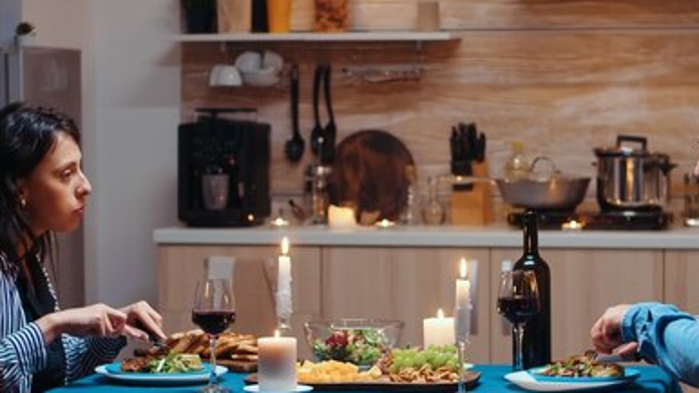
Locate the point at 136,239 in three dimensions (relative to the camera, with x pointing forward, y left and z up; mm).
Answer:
(6480, 804, -164)

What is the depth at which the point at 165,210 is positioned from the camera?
6.47 m

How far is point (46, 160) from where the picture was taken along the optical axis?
10.6ft

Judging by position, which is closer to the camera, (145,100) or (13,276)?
(13,276)

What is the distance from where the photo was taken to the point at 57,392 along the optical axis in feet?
10.0

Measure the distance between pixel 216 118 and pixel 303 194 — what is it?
0.51 m

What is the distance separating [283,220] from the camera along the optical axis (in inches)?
241

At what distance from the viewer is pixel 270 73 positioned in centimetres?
624

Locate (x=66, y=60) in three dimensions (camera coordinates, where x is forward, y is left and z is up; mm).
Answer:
(6107, 1008, 483)

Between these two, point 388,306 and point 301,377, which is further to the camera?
point 388,306

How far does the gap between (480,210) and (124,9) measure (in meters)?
1.59

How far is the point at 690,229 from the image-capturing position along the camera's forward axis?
574cm

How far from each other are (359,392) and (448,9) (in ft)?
10.9

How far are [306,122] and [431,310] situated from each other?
3.45ft

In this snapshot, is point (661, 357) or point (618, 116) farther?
point (618, 116)

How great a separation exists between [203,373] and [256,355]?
0.19 m

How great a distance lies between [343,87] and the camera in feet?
20.7

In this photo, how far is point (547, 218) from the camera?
18.8 ft

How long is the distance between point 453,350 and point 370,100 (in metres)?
3.13

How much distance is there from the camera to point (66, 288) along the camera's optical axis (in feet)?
20.1

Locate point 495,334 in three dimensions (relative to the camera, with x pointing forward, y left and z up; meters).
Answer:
(5.54, -0.47, -0.45)
